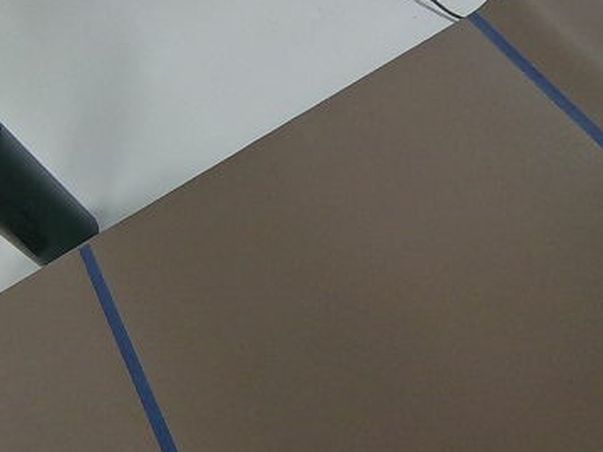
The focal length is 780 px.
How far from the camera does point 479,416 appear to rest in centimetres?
52.3

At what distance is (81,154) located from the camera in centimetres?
87.4

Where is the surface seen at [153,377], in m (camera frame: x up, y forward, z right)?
(-0.113, 0.603, -0.110)

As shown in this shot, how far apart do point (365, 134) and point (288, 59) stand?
24.2 centimetres

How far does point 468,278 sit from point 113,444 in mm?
284

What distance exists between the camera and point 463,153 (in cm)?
62.5

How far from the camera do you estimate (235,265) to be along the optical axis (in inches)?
24.87

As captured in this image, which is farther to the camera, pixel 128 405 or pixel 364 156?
pixel 364 156

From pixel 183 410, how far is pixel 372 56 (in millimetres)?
439

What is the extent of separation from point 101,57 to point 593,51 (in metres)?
0.575

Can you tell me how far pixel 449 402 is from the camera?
0.533m

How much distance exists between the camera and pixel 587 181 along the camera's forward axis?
1.917 ft

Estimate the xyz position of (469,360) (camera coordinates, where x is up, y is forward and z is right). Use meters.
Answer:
(-0.094, 0.542, 0.118)

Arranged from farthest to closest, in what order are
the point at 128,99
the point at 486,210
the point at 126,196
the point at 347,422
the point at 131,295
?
1. the point at 128,99
2. the point at 126,196
3. the point at 131,295
4. the point at 486,210
5. the point at 347,422

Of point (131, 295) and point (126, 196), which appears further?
point (126, 196)

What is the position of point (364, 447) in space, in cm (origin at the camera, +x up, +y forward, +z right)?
(-15.0, 53.4, 4.3)

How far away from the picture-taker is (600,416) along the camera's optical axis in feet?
1.646

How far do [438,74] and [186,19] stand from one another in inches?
15.33

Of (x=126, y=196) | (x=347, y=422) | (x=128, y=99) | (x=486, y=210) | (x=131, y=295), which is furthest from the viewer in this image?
(x=128, y=99)

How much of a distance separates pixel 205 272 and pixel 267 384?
0.112 meters

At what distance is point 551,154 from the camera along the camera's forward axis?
0.604 meters

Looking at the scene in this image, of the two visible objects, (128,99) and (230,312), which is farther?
(128,99)

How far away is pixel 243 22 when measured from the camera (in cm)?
91.3
